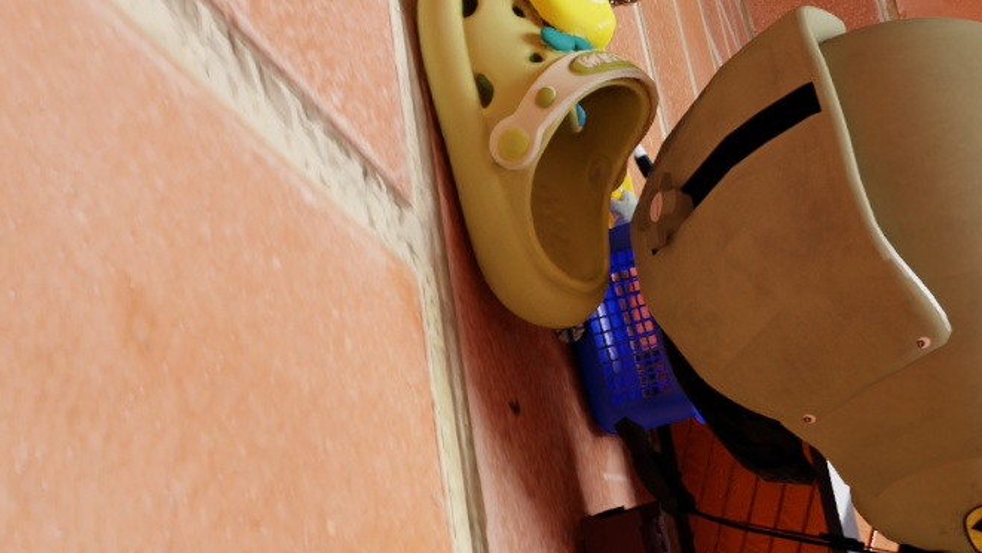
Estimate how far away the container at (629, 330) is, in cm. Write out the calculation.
Opposite edges: (610, 227), (681, 421)
Physical size ≈ 11.1 cm
Size in the image = √((681 − 610)² + (421 − 227)²) = 207 px
Focal length ≈ 1360 px
Distance = focal length × physical size / size in the image = 1360 × 11.1 / 207 = 72.9 cm
